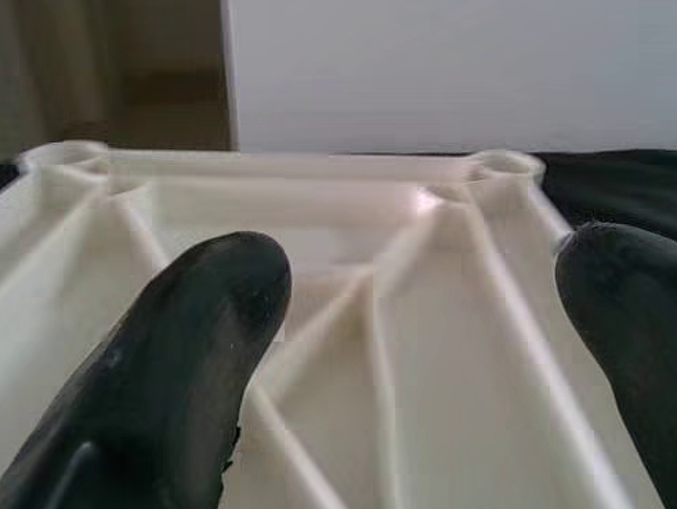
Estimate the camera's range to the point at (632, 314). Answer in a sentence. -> In this image, the depth of the point at (632, 314) is roughly 7.7 centimetres.
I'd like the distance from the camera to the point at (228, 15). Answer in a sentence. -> Seen from the camera, the point at (228, 15) lies at a depth of 50.6 centimetres.
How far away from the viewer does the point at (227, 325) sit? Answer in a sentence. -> Seen from the camera, the point at (227, 325) lies at a depth of 7.7 centimetres.
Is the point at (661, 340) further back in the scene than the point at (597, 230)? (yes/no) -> no
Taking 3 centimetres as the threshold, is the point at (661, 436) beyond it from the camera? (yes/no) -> yes
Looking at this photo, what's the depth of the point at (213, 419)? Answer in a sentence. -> The point at (213, 419) is at a depth of 7.3 centimetres.
